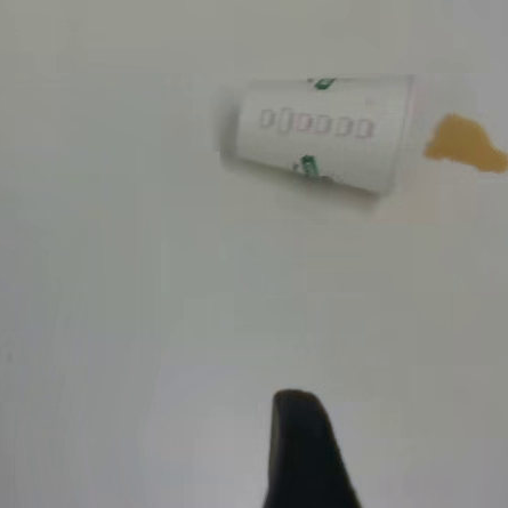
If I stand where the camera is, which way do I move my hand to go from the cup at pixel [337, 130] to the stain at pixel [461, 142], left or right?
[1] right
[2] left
1
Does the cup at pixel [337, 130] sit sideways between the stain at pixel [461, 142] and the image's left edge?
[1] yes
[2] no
1
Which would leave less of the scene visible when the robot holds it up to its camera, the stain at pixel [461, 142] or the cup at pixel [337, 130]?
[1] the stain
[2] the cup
2
